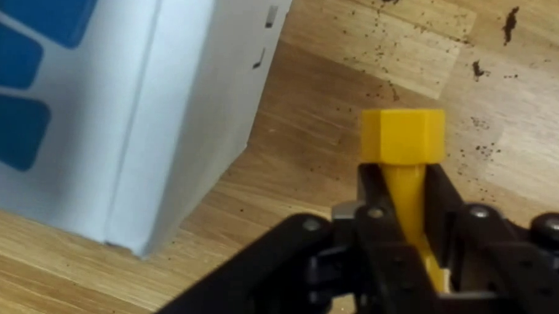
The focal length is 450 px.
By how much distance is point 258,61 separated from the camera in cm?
16.7

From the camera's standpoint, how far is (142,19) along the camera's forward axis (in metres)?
0.09

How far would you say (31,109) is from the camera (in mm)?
105

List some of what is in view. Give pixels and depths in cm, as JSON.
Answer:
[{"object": "yellow peg", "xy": [402, 136], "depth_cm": 15.8}]

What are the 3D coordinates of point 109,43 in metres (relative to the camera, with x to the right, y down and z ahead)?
(-0.035, -0.024, 0.097)

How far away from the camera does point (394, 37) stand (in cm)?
19.9

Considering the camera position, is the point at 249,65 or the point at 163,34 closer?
the point at 163,34

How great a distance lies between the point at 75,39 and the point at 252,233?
0.16 m

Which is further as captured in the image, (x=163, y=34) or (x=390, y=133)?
(x=390, y=133)

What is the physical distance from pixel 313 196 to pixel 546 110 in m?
0.12

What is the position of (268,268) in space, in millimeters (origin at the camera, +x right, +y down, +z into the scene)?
(-2, 25, 103)

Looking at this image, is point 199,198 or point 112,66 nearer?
point 112,66

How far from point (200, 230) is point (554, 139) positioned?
180 millimetres

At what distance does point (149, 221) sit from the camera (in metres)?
0.11

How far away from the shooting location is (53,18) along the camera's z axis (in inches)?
3.85

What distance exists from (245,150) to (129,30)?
132 millimetres

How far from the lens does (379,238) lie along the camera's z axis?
4.43 inches

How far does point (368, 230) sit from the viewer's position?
0.12 meters
